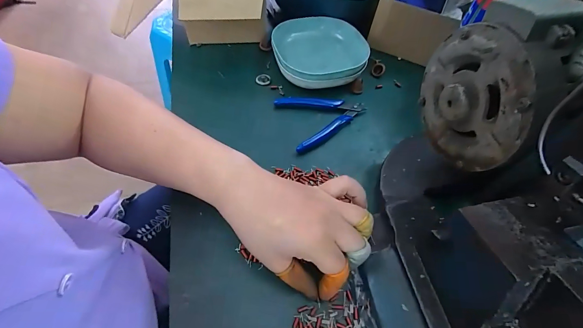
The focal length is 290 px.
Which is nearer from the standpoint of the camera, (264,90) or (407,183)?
(407,183)

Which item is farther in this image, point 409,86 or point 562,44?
point 409,86

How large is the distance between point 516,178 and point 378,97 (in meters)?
0.221

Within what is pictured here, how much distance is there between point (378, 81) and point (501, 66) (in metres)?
0.222

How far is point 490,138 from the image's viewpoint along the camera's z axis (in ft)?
0.798

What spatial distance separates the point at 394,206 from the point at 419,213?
0.079 ft

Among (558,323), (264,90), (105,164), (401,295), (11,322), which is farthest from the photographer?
(264,90)

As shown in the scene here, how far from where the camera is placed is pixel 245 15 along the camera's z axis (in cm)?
38.3

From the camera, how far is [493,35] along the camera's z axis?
0.225 m

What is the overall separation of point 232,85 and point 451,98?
0.300 metres

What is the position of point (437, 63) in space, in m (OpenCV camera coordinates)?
(0.144, -0.099, 0.291)

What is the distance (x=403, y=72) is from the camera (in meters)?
0.451

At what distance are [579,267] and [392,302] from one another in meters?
0.131

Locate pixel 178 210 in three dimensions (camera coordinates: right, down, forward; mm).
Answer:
(-121, 50, 316)

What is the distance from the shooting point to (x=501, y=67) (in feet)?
0.730

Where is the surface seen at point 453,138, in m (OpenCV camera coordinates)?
(0.157, -0.025, 0.285)

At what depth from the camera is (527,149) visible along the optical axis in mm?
228

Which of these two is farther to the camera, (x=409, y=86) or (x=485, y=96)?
(x=409, y=86)

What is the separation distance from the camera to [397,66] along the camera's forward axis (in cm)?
46.0

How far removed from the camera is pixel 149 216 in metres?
0.408

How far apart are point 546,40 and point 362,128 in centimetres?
20.7

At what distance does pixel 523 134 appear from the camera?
0.219 m

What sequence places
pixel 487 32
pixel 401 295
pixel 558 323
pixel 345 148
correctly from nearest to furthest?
pixel 558 323 → pixel 487 32 → pixel 401 295 → pixel 345 148
